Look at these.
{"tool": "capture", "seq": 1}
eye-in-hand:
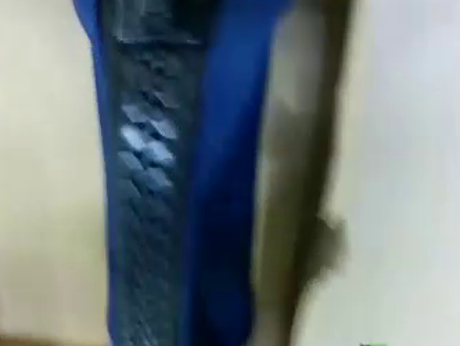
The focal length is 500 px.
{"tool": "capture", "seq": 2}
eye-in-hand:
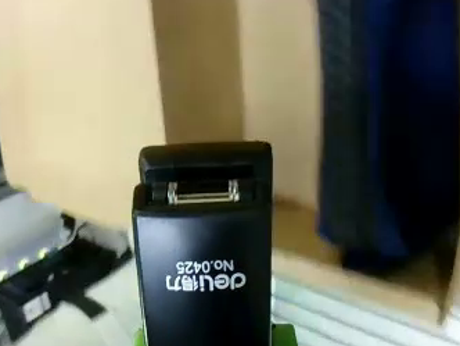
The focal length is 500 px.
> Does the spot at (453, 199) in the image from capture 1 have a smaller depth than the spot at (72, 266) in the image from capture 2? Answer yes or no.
Yes
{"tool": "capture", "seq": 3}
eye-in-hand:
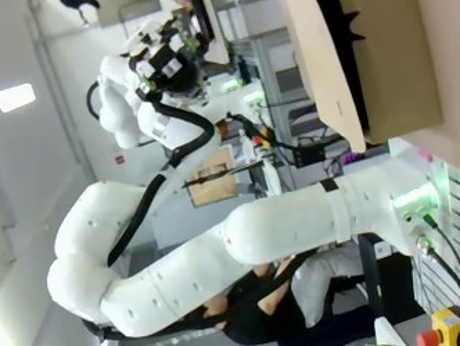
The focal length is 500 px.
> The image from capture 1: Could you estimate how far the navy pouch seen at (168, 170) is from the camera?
~13.6 centimeters
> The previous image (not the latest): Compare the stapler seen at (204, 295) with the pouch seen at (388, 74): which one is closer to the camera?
The stapler
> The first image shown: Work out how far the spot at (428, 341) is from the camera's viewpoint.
~27.8 centimeters
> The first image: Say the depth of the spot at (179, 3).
~12.8 centimeters
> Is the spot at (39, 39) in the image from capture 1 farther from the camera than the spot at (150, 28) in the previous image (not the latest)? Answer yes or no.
No
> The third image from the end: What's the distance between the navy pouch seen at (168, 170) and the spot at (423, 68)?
~15.1 centimeters
